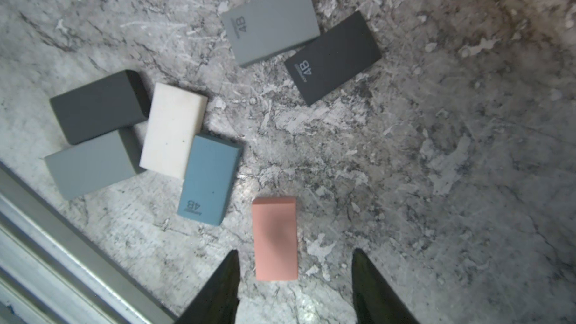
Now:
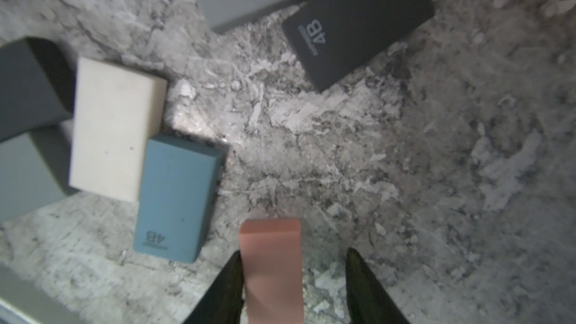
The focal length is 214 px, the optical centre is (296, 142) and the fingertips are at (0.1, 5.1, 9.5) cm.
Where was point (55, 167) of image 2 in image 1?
[131, 153]
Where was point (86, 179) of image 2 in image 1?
[151, 162]
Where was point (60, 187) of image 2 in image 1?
[133, 167]
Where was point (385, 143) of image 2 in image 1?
[356, 142]
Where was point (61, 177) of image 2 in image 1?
[135, 160]
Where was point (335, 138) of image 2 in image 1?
[320, 138]
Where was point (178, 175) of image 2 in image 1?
[212, 160]
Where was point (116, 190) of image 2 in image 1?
[170, 170]
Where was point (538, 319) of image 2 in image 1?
[487, 288]
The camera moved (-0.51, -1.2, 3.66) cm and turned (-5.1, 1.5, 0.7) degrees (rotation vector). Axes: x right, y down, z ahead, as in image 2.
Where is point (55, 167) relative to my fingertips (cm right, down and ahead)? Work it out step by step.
In image 1: (131, 153)
Lens distortion: small
With the camera's turn undone = (131, 153) rotated by (5.1, -1.5, -0.7) degrees = (122, 136)
Shift in x = 122 - 55 = 67 px
Pixels from centre = 122 - 296 = -174 px
Depth = (focal length * move right - pixels from centre * move ahead) / shift = (214 * (-0.51) - (-174) * 3.66) / 67 = (-109.14 - (-636.84)) / 67 = 527.7 / 67 = 7.9 cm
Right of the camera = (x - centre x) * depth / focal length = (55 - 296) * 7.9 / 214 = -8.9 cm
Down from the camera = (y - centre y) * depth / focal length = (167 - 142) * 7.9 / 214 = 0.9 cm
Offset = (right, down, depth) - fingertips = (-8.9, 0.9, 7.9) - (0.1, 5.1, 9.5) = (-9.0, -4.2, -1.6) cm
Between the fingers? no
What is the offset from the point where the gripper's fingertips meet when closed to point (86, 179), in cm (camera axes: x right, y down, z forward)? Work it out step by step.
In image 1: (151, 162)
Lens distortion: small
With the camera's turn undone = (151, 162) rotated by (5.1, -1.5, -0.7) degrees = (144, 145)
Shift in x = 144 - 86 = 58 px
Pixels from centre = 144 - 296 = -152 px
Depth = (focal length * move right - pixels from centre * move ahead) / shift = (214 * (-0.51) - (-152) * 3.66) / 58 = (-109.14 - (-556.32)) / 58 = 447.18 / 58 = 7.7 cm
Right of the camera = (x - centre x) * depth / focal length = (86 - 296) * 7.7 / 214 = -7.6 cm
Down from the camera = (y - centre y) * depth / focal length = (179 - 142) * 7.7 / 214 = 1.3 cm
Offset = (right, down, depth) - fingertips = (-7.6, 1.3, 7.7) - (0.1, 5.1, 9.5) = (-7.7, -3.8, -1.8) cm
Between the fingers? no
